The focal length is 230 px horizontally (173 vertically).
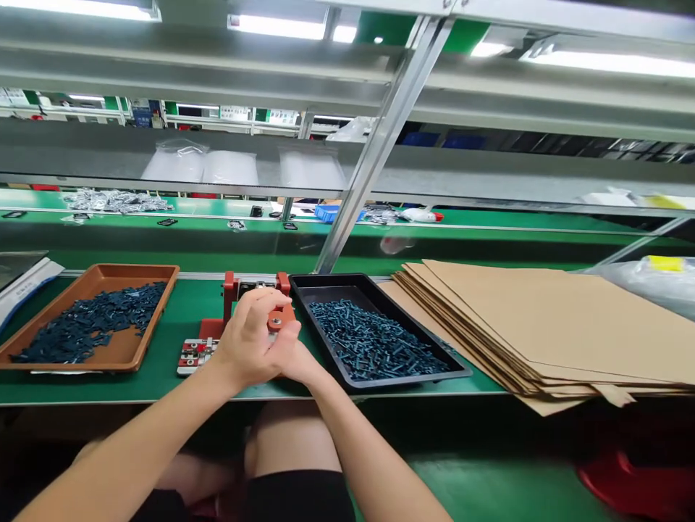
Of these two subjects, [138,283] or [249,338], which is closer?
[249,338]

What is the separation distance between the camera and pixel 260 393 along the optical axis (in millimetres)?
393

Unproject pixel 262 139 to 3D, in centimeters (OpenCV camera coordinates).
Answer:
(-22.6, -46.2, 61.1)

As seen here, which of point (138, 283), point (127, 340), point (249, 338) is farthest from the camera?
point (138, 283)

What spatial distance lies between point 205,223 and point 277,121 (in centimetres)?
347.5

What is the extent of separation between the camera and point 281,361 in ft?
0.753

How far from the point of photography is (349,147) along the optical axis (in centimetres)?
78.7

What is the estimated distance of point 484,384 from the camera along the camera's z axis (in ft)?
2.046

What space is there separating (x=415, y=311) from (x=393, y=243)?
1145mm

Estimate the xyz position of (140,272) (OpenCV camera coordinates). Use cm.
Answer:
(-57.2, 4.7, 49.0)

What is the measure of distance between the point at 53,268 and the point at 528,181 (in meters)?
1.405

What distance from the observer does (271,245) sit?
1362 mm

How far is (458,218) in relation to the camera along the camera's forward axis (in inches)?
80.24

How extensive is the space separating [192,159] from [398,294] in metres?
0.810

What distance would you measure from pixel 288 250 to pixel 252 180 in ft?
3.216

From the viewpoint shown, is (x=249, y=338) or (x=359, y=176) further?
(x=359, y=176)

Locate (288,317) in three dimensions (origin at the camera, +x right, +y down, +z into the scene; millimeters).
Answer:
(-101, 137, 409)

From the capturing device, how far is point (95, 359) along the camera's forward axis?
28.4 centimetres

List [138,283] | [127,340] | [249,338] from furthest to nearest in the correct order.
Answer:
[138,283] > [127,340] > [249,338]

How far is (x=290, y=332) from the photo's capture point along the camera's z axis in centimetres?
24.4

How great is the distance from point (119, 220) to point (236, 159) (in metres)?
0.891

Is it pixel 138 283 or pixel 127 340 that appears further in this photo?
pixel 138 283

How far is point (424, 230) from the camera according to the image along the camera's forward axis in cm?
183.0
